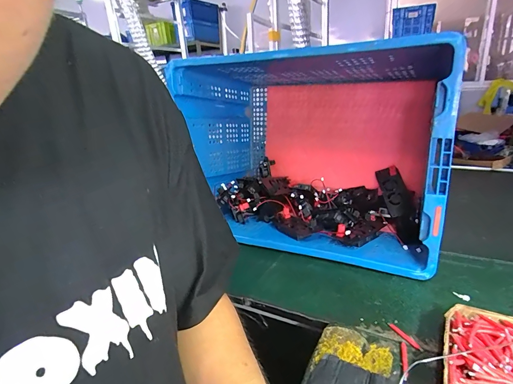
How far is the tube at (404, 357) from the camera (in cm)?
38.9
